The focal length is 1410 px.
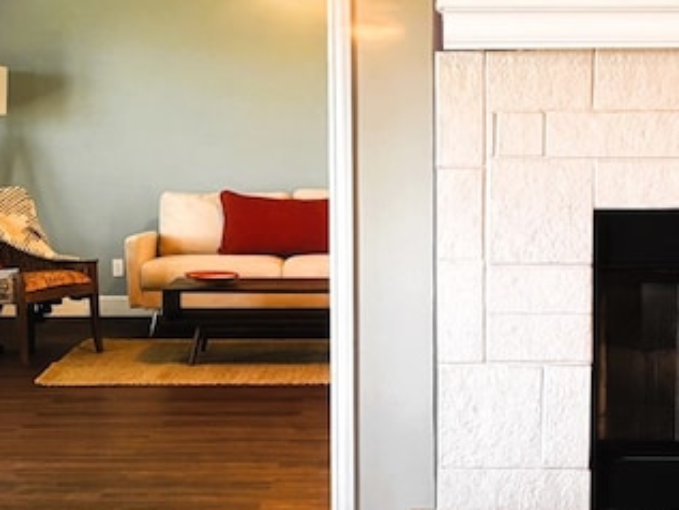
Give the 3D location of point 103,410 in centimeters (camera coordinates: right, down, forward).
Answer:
(-104, 69, 625)

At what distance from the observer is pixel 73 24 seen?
9142 mm

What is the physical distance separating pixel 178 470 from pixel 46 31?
4.76 metres

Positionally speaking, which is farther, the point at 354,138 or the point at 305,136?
the point at 305,136

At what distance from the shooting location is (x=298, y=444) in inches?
217

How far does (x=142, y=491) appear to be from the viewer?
482cm

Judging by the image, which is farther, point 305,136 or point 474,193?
point 305,136

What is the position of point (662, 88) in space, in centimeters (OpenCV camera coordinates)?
(76, -39, 331)

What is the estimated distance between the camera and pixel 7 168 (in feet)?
30.3

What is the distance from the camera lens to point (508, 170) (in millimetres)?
3343

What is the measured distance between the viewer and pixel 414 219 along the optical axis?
383cm

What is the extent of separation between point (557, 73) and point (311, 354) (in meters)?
4.71

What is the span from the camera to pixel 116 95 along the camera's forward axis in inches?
362

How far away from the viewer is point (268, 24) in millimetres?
9069

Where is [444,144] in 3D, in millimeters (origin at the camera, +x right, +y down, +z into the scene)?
(249, -261, 3342)

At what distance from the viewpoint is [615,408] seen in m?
3.46

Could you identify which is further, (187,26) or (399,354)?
(187,26)

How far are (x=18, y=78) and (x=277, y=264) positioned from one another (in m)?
2.34

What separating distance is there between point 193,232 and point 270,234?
1.99 feet

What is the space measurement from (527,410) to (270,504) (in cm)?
146

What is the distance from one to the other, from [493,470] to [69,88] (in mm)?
6350

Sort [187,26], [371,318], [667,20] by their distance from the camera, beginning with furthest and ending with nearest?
1. [187,26]
2. [371,318]
3. [667,20]

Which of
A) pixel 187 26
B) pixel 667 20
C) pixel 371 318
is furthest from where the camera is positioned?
pixel 187 26
